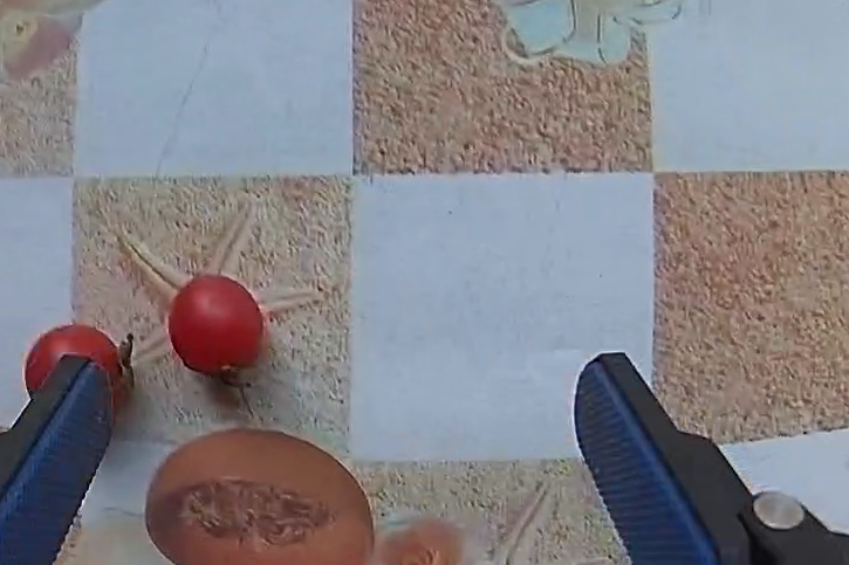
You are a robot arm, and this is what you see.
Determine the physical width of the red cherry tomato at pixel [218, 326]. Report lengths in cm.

2.0 cm

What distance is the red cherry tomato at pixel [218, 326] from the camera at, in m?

0.141 m

